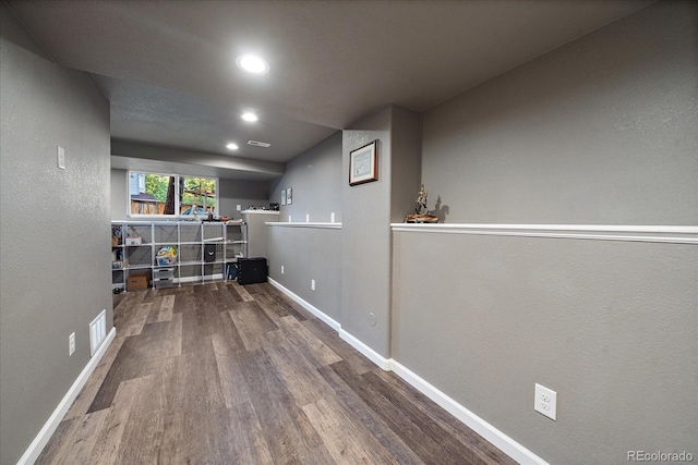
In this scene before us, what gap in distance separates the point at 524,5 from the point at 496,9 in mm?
107

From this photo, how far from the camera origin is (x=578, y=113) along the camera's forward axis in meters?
1.24

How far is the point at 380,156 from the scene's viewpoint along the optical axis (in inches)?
78.9

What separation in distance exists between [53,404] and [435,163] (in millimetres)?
2809

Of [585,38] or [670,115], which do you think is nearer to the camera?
[670,115]

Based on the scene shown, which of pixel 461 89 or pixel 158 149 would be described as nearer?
pixel 461 89

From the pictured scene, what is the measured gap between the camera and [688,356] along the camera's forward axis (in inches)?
32.2

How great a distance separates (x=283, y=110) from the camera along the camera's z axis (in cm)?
206

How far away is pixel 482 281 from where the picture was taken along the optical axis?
1.38 metres

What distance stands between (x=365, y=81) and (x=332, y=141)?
64.8 inches

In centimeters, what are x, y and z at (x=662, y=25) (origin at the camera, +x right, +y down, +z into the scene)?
(129, -86, 102)

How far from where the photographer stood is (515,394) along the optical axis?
1.25 meters

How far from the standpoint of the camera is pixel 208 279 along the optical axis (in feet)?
16.1

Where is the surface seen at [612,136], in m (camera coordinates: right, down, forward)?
(1.21, -0.44, 1.14)

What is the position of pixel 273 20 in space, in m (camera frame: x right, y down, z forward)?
(-0.34, -0.97, 1.13)

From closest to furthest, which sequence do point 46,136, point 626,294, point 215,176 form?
point 626,294
point 46,136
point 215,176

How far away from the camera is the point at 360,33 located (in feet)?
3.93

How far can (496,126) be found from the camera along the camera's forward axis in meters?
1.57

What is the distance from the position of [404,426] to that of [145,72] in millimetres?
2628

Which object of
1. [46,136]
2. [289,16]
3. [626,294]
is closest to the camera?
[626,294]

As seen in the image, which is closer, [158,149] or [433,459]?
[433,459]

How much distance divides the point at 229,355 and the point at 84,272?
4.04 feet

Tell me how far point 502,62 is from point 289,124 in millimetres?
2151
